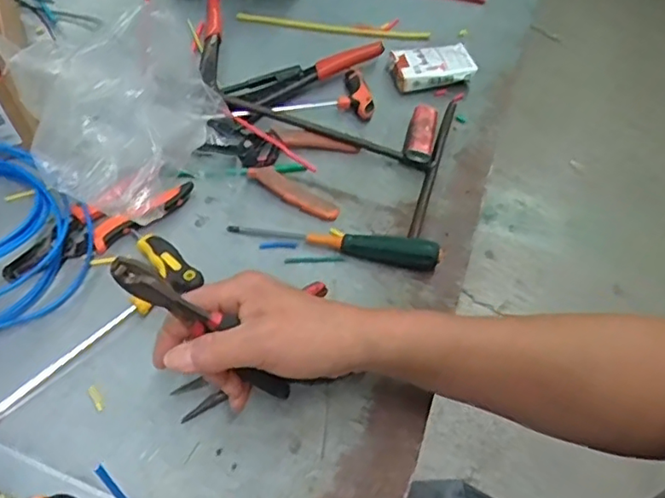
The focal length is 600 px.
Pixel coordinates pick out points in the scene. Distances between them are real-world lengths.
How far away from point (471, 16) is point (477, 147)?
18.7 centimetres

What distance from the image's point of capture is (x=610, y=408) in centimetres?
39.3

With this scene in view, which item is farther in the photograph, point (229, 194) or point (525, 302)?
point (525, 302)

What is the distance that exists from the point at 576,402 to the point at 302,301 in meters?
0.20

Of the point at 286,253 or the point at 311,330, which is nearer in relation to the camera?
the point at 311,330

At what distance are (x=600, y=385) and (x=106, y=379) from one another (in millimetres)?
357

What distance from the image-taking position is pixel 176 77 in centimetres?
54.5

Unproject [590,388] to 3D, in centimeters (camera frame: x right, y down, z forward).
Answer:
(17.1, 9.2, 39.3)

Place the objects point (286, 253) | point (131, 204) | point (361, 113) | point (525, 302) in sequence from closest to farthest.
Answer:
1. point (131, 204)
2. point (286, 253)
3. point (361, 113)
4. point (525, 302)

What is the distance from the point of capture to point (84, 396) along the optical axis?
452 mm

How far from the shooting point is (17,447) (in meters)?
0.43

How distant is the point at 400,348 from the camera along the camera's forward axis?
0.40 meters

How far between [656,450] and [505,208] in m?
1.04

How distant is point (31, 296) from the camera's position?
0.49m

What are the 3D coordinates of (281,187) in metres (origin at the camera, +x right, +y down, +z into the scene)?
(-0.048, -0.058, 0.558)

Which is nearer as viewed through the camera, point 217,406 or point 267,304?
point 267,304

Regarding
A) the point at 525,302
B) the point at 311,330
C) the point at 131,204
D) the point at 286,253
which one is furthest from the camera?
the point at 525,302

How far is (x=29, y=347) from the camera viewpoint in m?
0.47

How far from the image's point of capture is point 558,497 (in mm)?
1010

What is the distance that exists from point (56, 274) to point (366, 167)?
0.30 metres

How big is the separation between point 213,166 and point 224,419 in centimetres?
24.2

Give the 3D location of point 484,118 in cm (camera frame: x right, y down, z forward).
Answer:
(16.7, -14.3, 65.3)

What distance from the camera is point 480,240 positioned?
132.5 centimetres
